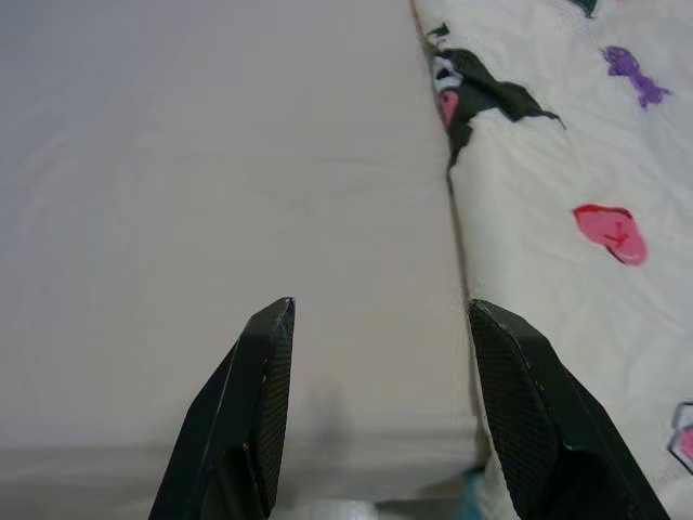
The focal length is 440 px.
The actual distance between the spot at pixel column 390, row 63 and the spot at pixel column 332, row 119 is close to 5.2 inches.
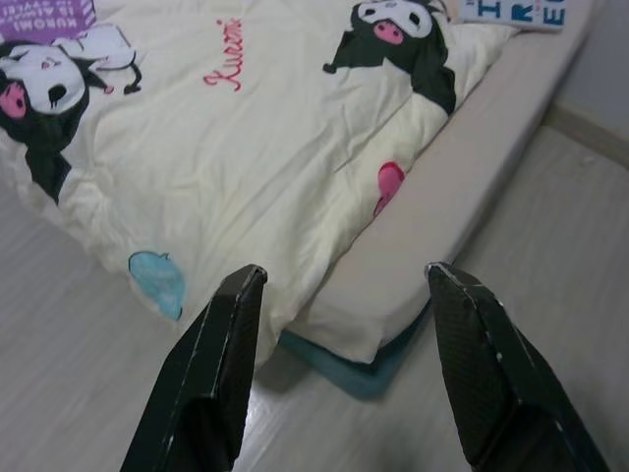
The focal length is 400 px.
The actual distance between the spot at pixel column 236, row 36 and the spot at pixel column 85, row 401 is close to 24.8 inches.
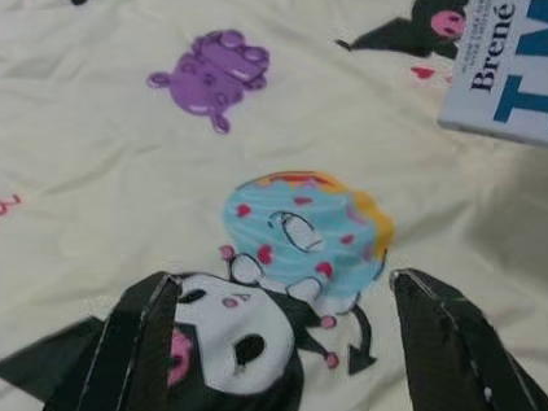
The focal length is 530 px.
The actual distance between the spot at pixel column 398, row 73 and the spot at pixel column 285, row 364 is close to 12.2 inches.
